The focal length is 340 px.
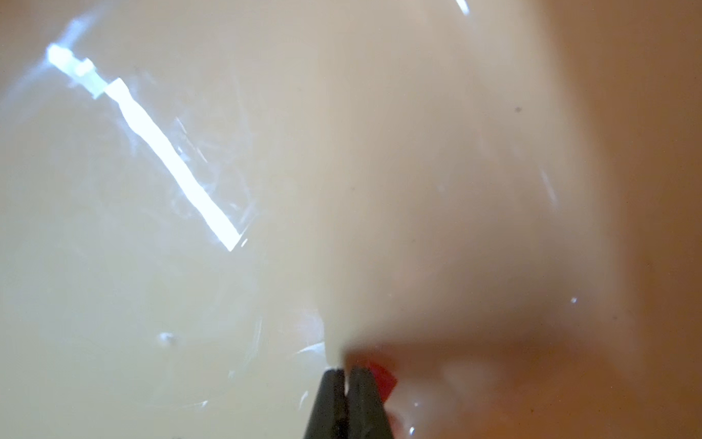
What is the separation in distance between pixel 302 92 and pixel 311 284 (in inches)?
1.83

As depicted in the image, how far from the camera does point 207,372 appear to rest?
0.349 ft

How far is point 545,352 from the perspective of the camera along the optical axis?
9.8 centimetres

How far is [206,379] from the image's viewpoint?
4.24 inches

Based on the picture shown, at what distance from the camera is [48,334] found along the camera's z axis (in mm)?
103

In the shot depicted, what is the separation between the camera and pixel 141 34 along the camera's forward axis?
0.230 ft

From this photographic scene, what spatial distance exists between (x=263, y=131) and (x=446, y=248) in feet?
0.168

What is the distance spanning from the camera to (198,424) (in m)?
0.116

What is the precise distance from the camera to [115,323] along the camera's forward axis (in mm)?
101

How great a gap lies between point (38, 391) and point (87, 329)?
0.032 metres

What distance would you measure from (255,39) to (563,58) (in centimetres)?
6.5

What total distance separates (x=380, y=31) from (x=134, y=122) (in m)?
0.058

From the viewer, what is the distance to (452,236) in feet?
0.280

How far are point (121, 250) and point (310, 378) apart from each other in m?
0.062

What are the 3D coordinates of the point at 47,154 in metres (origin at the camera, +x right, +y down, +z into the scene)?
(-0.071, -0.014, 0.081)

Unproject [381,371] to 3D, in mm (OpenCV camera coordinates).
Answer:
(9, 40, 102)

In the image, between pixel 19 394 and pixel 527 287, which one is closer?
pixel 527 287

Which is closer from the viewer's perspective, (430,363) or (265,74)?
(265,74)

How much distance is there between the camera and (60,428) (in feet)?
0.389

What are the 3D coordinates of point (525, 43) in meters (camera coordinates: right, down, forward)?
(0.037, -0.034, 0.069)
